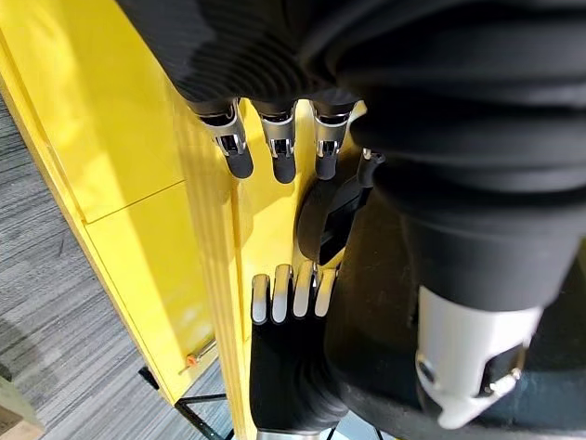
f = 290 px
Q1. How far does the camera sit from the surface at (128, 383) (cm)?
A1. 96.1

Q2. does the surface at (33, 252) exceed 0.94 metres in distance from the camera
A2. No

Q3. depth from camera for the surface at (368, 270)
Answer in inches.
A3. 6.2

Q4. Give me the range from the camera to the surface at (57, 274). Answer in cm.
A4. 73.9

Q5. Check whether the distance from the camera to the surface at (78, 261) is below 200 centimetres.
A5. Yes

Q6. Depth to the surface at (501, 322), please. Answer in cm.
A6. 6.1

